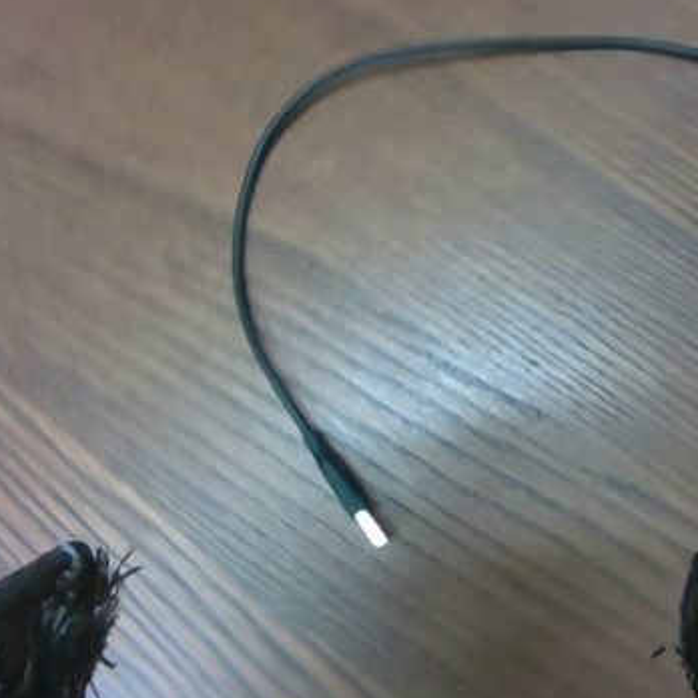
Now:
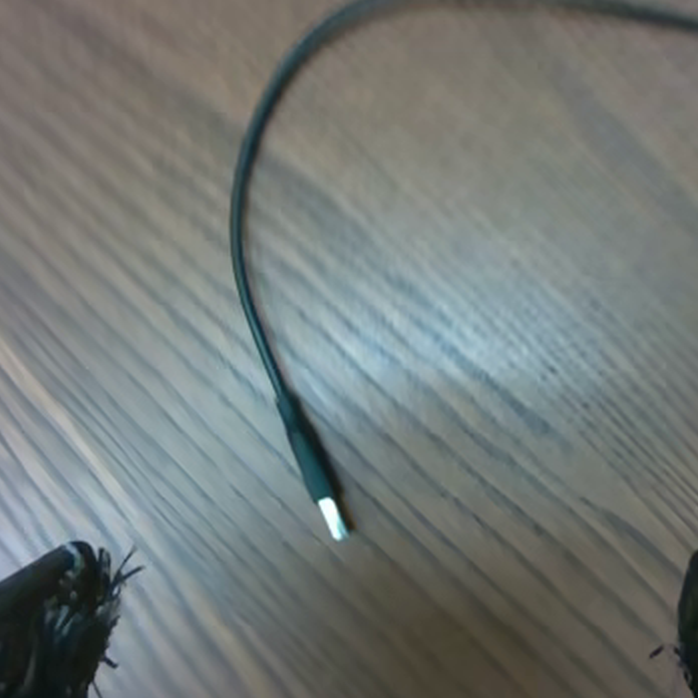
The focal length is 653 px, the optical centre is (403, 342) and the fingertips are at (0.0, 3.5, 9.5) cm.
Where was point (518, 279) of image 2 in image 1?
[489, 292]
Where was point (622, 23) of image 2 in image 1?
[532, 56]
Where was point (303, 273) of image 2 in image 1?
[305, 325]
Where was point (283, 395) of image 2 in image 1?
[307, 432]
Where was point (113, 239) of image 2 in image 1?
[141, 333]
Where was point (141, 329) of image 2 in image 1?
[179, 403]
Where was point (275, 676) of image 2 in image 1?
[353, 680]
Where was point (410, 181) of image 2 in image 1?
[379, 229]
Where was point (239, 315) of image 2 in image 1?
[257, 371]
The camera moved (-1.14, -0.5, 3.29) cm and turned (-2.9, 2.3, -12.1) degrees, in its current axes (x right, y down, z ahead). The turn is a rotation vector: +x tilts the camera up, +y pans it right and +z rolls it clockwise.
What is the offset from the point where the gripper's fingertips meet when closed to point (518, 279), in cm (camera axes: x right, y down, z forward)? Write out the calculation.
In image 1: (489, 292)
Lens distortion: small
Corrected for the turn = (489, 292) rotated by (2.9, -2.3, 12.1) degrees = (475, 276)
Shift in x = 475 - 518 = -43 px
Pixels from centre = 475 - 403 = 72 px
Depth = (focal length · move right - pixels from centre · move ahead) / shift = (653 · (-1.14) - 72 · 3.29) / (-43) = (-744.42 - 236.88) / (-43) = -981.3 / (-43) = 22.8 cm
Right of the camera = (x - centre x) · depth / focal length = (518 - 403) · 22.8 / 653 = 4.0 cm
Down from the camera = (y - centre y) · depth / focal length = (279 - 342) · 22.8 / 653 = -2.2 cm
From the fingertips = (right, down, depth) - fingertips = (4.0, -2.2, 22.8) - (0.0, 3.5, 9.5) = (4.0, -5.7, 13.3) cm
Between the fingers? no
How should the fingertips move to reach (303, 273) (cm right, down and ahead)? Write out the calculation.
In image 1: (305, 325)
Lens distortion: small
Corrected for the turn = (305, 325) rotated by (2.9, -2.3, 12.1) degrees = (287, 269)
Shift in x = 287 - 303 = -16 px
Pixels from centre = 287 - 403 = -116 px
Depth = (focal length · move right - pixels from centre · move ahead) / shift = (653 · (-1.14) - (-116) · 3.29) / (-16) = (-744.42 - (-381.64)) / (-16) = -362.78 / (-16) = 22.7 cm
Right of the camera = (x - centre x) · depth / focal length = (303 - 403) · 22.7 / 653 = -3.5 cm
Down from the camera = (y - centre y) · depth / focal length = (273 - 342) · 22.7 / 653 = -2.4 cm
From the fingertips = (right, down, depth) - fingertips = (-3.5, -2.4, 22.7) - (0.0, 3.5, 9.5) = (-3.5, -5.9, 13.2) cm
Between the fingers? no
